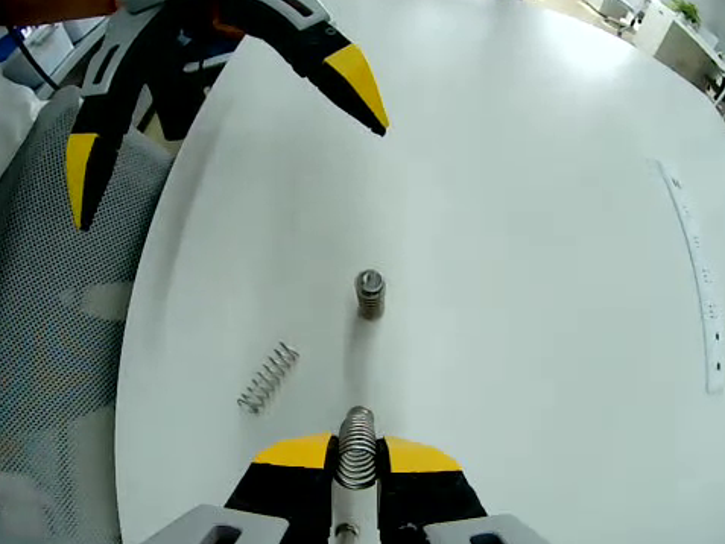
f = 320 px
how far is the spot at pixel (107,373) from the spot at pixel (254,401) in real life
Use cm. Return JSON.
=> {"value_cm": 16}
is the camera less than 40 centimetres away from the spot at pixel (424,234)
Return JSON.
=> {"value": true}
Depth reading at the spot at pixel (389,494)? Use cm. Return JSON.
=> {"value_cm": 7}
